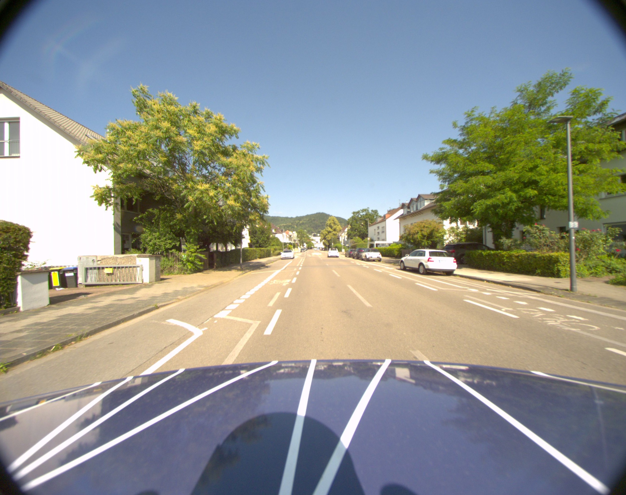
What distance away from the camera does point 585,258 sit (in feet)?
33.4

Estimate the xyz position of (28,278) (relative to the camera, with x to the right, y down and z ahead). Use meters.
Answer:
(-7.25, 0.72, 5.58)

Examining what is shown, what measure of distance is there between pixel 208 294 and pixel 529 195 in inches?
624

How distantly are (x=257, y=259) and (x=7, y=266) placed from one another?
2365cm

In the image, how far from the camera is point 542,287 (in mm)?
8578

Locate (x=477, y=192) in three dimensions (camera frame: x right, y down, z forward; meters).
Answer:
(8.75, -3.06, 11.79)

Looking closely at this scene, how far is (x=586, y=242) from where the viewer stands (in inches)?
382

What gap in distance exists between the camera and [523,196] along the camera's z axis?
36.9ft

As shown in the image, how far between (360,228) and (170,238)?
212 feet

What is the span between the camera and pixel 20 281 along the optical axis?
17.7ft

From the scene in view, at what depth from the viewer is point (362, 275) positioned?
12.6 metres

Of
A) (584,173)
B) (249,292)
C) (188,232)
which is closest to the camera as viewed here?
(249,292)

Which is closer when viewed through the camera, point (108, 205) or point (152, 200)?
point (108, 205)

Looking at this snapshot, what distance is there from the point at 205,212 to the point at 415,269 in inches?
508

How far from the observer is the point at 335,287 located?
9220 millimetres

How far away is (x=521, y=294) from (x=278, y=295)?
8.66 m

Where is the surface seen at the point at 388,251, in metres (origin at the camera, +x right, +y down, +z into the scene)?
(10.70, 0.18, 31.75)

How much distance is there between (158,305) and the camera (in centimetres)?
699

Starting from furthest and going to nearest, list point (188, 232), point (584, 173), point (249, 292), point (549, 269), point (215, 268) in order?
point (215, 268)
point (188, 232)
point (584, 173)
point (549, 269)
point (249, 292)

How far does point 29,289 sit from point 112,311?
6.32 ft

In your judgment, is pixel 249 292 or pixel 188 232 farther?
pixel 188 232

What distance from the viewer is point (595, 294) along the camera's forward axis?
23.9 ft

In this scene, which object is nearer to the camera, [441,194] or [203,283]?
[203,283]
